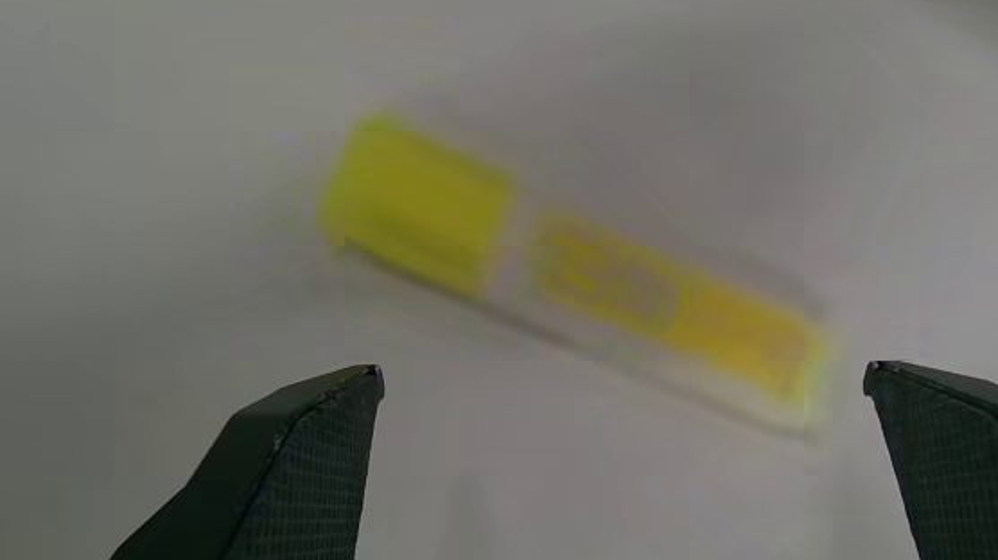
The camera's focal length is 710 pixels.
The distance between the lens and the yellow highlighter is 14.8 centimetres.
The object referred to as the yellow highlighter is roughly 11.7 centimetres long.
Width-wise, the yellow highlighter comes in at 2.8 centimetres.
